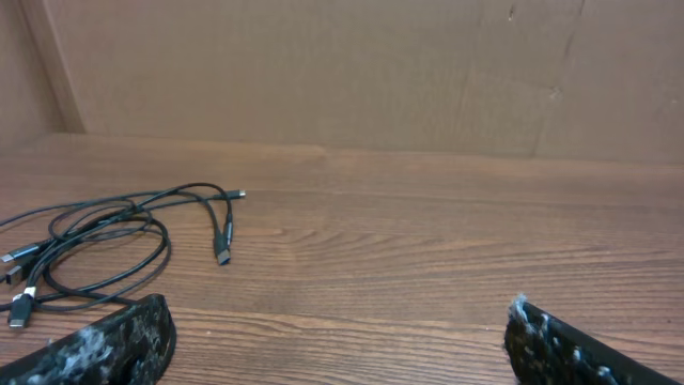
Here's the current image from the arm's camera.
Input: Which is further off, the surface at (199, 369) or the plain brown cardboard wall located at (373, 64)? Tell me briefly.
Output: The plain brown cardboard wall located at (373, 64), by depth.
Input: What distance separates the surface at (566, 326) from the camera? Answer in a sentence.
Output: That's 7.6 cm.
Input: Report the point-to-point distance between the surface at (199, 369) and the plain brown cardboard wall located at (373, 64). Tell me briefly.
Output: About 47.5 cm, straight-line.
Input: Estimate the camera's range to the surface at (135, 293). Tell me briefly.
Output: Estimated at 31.3 cm.
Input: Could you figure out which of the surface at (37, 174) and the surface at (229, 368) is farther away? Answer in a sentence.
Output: The surface at (37, 174) is further away.
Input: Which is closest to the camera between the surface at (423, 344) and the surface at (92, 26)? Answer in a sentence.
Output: That would be the surface at (423, 344).
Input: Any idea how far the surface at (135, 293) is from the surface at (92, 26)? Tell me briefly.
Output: Approximately 47.9 cm.
